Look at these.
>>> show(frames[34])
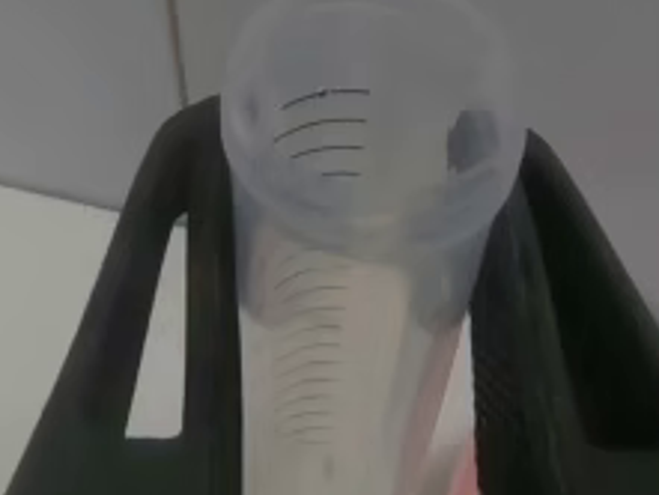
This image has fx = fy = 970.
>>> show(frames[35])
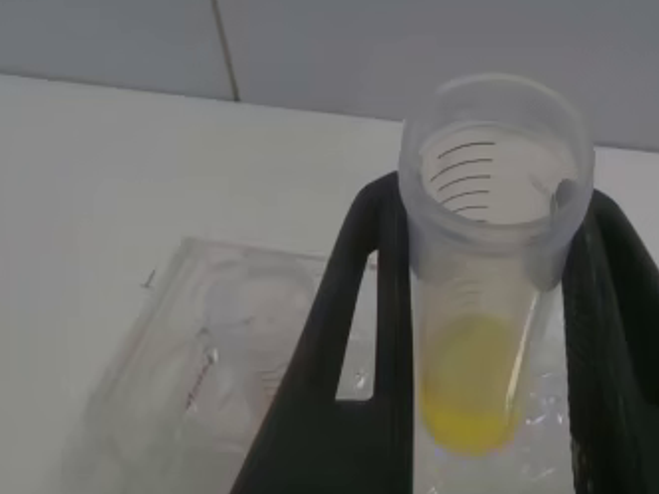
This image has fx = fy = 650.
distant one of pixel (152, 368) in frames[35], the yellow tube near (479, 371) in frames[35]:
pixel (152, 368) in frames[35]
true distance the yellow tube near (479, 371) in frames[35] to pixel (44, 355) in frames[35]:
0.254 m
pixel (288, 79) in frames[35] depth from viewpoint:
0.420 m
